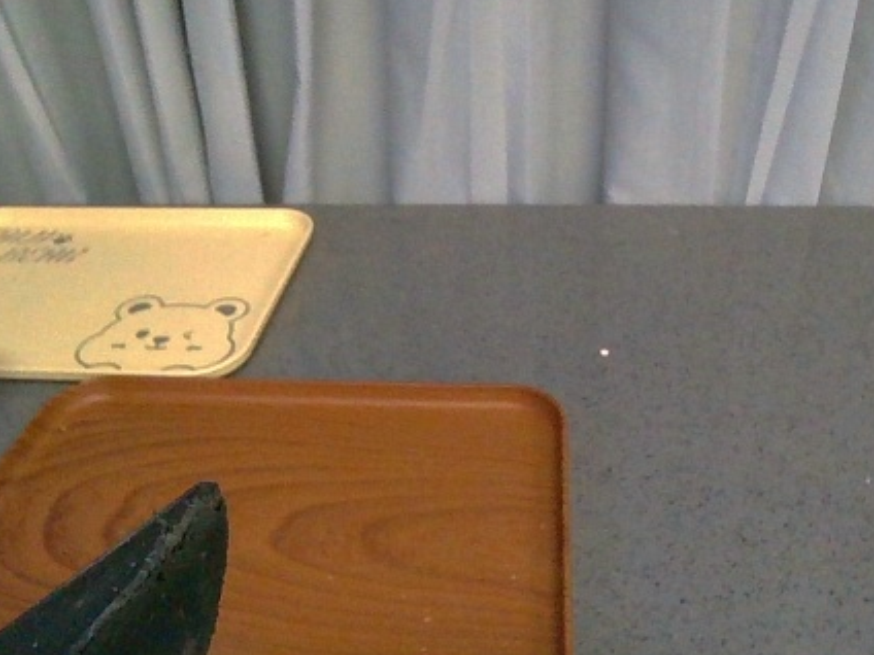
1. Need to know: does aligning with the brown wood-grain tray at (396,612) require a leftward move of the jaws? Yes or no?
yes
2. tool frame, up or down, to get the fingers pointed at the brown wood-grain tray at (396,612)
down
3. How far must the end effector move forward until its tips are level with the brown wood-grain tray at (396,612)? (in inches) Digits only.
7.0
